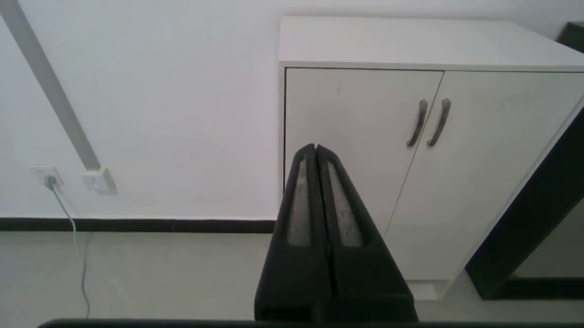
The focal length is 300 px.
**Which one is more distant from the lens: pixel (x=326, y=98) or the grey floor @ (x=137, y=273)? Tell me briefly.**
Looks like the grey floor @ (x=137, y=273).

**Tell me the distance between the camera and pixel (x=89, y=137). Use cm. Tell me briefly.**
It's roughly 88.2 cm from the lens.

**Which has the lower depth value, pixel (x=405, y=111) or pixel (x=26, y=302)? Tell me briefly.**
Should be pixel (x=405, y=111).

**How far back from the lens is pixel (x=395, y=117) (cm)? Tell me briefly.**
Pixel (x=395, y=117) sits about 52.7 cm away.

**Compared with pixel (x=455, y=186), is pixel (x=373, y=82) closer to the camera? True or false?**
True

